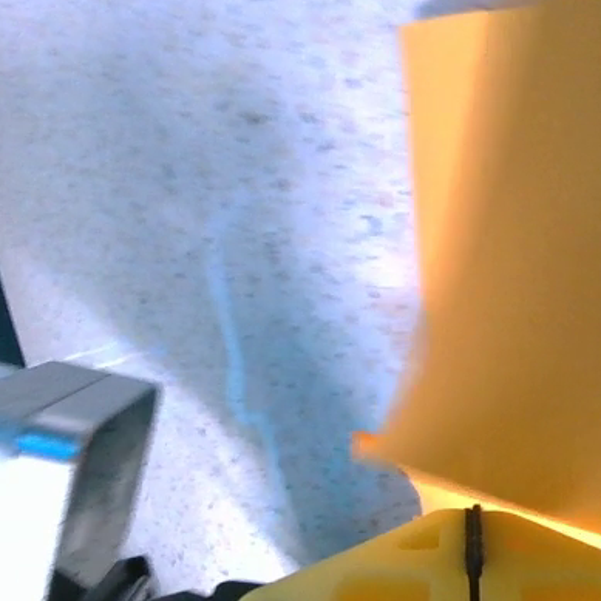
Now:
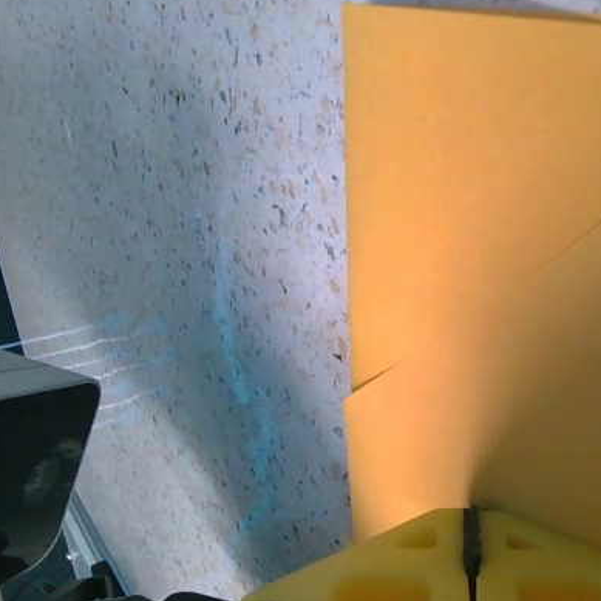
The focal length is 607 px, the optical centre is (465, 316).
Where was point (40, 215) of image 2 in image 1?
[65, 239]
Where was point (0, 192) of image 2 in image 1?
[11, 218]
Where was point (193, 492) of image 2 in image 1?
[248, 499]
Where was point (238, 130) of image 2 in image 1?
[327, 149]
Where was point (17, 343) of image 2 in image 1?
[20, 370]
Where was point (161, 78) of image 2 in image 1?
[233, 102]
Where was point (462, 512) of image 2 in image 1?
on the gripper
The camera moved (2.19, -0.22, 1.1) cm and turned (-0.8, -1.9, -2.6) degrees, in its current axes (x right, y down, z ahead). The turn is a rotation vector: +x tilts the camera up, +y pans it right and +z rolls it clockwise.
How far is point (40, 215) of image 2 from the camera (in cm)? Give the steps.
Same point in image 1: (65, 239)
Lens distortion: too large to triangulate
Depth by eye ≈ 31.0 cm
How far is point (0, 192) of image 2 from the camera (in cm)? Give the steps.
Same point in image 1: (11, 218)
Lens distortion: too large to triangulate
Depth by eye ≈ 39.8 cm
